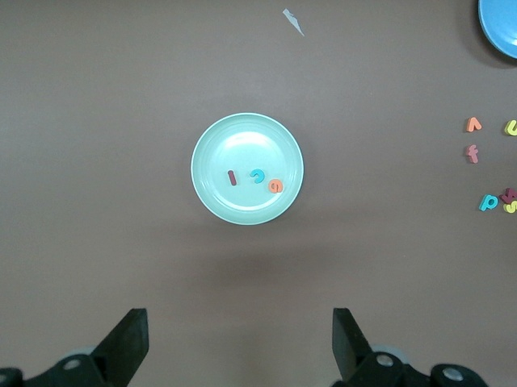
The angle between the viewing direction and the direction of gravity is 8 deg.
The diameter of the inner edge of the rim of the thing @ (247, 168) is 186mm.
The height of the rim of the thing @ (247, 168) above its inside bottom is 16mm.
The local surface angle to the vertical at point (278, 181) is 86 deg.
